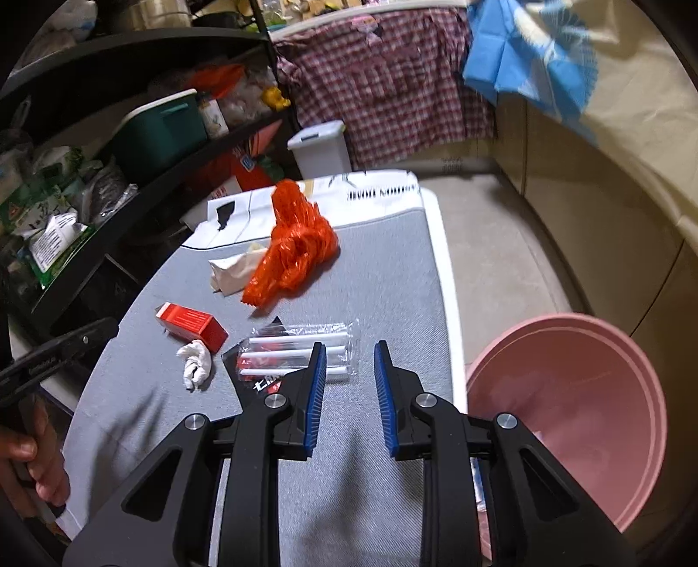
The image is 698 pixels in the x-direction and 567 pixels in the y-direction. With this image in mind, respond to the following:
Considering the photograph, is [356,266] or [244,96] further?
[244,96]

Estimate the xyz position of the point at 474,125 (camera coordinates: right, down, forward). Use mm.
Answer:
(499, -638, 842)

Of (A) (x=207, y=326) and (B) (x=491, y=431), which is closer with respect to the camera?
(B) (x=491, y=431)

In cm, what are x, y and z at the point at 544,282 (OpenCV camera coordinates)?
(51.4, -0.9, 57.0)

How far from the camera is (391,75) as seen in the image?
2.575ft

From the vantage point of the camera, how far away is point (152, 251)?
0.55 m

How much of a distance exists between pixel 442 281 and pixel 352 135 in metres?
0.96

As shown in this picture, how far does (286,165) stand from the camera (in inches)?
43.21

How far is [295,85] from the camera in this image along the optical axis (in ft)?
2.79

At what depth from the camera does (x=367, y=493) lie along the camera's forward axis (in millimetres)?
128

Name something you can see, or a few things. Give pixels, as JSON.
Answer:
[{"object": "pink bin", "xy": [580, 406]}]

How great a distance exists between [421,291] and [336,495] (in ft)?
0.58

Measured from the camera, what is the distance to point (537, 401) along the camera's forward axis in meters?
0.29

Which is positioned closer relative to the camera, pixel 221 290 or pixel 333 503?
pixel 333 503

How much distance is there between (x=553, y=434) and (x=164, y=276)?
2.269 feet

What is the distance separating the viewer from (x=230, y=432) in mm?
65

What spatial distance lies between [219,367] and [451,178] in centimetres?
116.0

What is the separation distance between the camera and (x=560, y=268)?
0.58 metres
